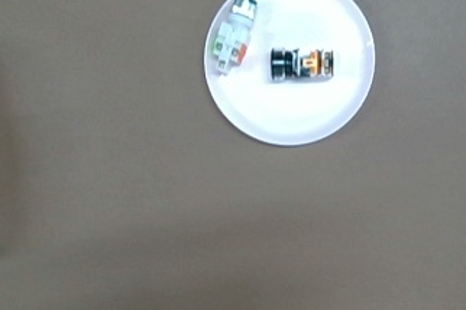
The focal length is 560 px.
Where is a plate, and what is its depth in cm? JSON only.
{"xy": [306, 13], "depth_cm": 61.4}
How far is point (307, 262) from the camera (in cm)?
63.2
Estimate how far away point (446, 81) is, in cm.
61.2
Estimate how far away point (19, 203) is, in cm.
64.7
